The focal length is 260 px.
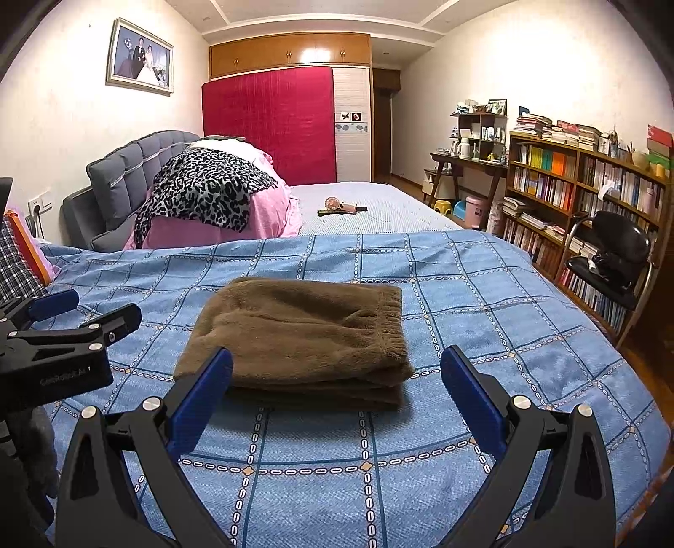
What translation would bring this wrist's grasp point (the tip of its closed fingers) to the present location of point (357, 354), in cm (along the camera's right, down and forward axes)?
(2.6, 5.4, 16.0)

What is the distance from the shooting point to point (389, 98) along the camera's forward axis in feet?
16.486

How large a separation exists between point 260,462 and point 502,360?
37.8 cm

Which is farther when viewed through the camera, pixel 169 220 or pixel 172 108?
pixel 172 108

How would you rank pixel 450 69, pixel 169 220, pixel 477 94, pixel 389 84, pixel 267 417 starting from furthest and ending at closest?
1. pixel 389 84
2. pixel 450 69
3. pixel 477 94
4. pixel 169 220
5. pixel 267 417

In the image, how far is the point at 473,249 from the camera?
64.4cm

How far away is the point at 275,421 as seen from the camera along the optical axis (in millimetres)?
285

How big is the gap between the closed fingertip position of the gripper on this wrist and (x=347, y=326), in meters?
0.233

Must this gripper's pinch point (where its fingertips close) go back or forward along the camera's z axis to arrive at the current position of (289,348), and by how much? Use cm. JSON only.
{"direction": "forward", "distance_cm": 18.1}

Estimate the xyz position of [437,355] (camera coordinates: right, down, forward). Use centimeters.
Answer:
(16.2, 12.4, 37.2)

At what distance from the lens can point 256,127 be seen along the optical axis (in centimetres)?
294.9

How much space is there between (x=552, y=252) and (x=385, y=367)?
2211mm

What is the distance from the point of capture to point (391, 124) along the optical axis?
17.318 feet

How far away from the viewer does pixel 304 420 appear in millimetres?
288

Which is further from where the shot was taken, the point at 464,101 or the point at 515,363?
the point at 464,101

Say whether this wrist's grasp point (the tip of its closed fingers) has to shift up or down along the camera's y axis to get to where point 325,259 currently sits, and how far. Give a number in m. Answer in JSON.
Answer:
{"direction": "up", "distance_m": 0.077}

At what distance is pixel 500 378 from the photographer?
0.307 metres

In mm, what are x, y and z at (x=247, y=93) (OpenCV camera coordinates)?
(-1161, -2445, 2706)

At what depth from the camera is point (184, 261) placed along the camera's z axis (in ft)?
2.042

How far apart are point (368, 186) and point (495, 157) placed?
5.089ft

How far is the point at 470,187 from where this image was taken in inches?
113.27

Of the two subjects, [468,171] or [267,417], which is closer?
[267,417]

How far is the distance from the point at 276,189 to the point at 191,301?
40.53 inches

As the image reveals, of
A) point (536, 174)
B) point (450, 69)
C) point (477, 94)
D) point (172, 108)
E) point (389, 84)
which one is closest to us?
point (536, 174)

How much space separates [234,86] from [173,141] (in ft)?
5.485

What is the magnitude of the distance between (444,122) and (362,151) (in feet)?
4.500

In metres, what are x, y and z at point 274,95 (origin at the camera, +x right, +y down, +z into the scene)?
(-0.788, -2.379, 2.758)
